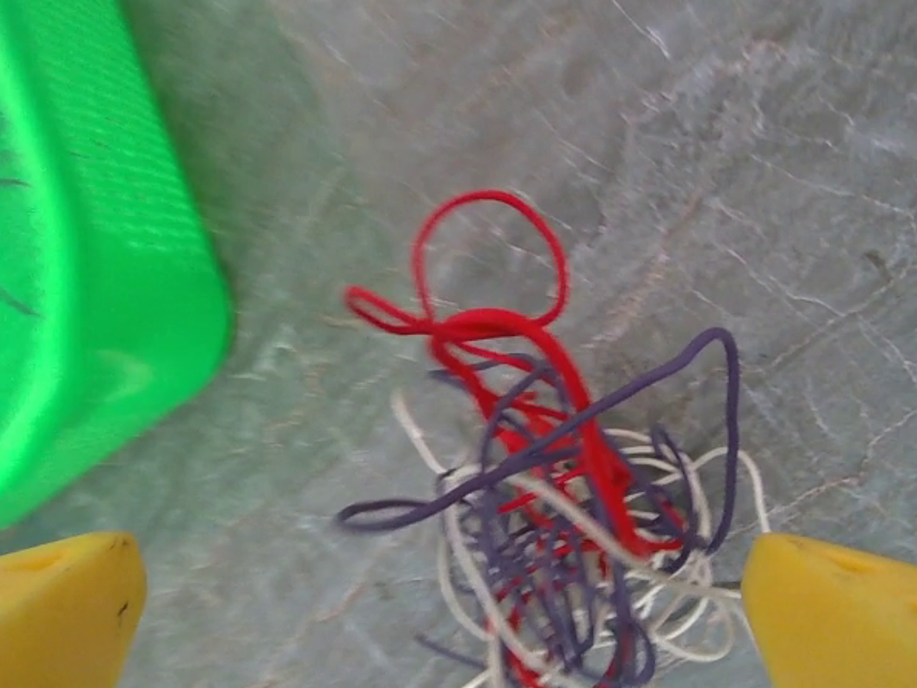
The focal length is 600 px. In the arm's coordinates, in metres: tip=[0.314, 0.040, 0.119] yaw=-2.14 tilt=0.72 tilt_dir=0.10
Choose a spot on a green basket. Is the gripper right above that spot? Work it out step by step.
Green basket: at (87, 304)
Spot straight below the gripper: (585, 485)
Error right in the picture ≈ -0.112 m
Error up in the picture ≈ 0.049 m
Picture right, in the arm's axes = (cos(yaw), sin(yaw)) = (cos(-2.14), sin(-2.14)) = (-0.539, -0.842)
Picture up, in the arm's axes = (-sin(yaw), cos(yaw)) = (0.842, -0.539)
Move = error right × picture right + error up × picture up = -0.112 × (-0.539, -0.842) + 0.049 × (0.842, -0.539) = (0.102, 0.068) m
New position = tip + move = (0.314, 0.040) + (0.102, 0.068) = (0.416, 0.108) m
Distance to move = √(0.102² + 0.068²) = 0.123 m
Lined up (within 0.02 m)? 0.123 ≥ 0.02, so no
